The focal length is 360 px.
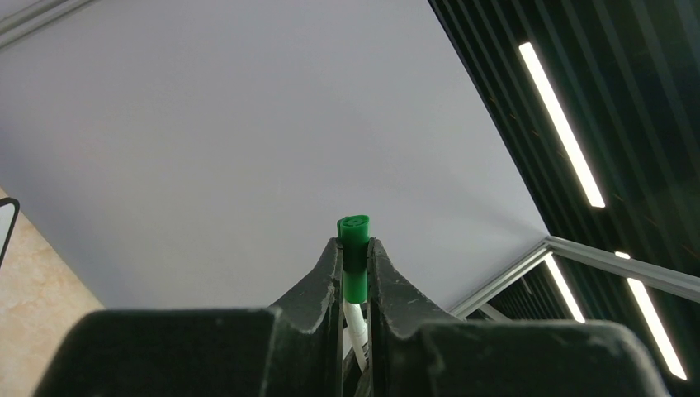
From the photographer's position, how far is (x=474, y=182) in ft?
2.935

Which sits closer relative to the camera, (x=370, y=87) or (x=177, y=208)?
(x=177, y=208)

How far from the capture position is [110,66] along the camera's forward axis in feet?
2.337

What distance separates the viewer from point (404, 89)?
834 millimetres

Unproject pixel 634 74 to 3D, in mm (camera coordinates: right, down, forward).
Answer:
(1463, -653, 1849)

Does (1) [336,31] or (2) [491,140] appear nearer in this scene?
(1) [336,31]

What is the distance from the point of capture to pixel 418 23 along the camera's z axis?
82.4 centimetres

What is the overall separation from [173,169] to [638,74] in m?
2.243

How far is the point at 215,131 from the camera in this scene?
2.507ft

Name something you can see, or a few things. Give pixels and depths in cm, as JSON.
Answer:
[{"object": "cap", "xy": [353, 249], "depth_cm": 14.1}]

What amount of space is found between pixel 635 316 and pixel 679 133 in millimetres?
1851

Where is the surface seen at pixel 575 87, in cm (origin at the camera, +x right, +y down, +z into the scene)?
(131.2, -66.3, 210.6)

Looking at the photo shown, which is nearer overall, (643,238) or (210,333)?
(210,333)

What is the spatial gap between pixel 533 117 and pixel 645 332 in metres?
2.078

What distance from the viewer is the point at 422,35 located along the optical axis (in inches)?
32.62

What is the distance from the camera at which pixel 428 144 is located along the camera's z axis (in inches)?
33.86

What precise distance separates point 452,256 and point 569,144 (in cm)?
187.6

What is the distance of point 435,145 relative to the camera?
86.4 centimetres
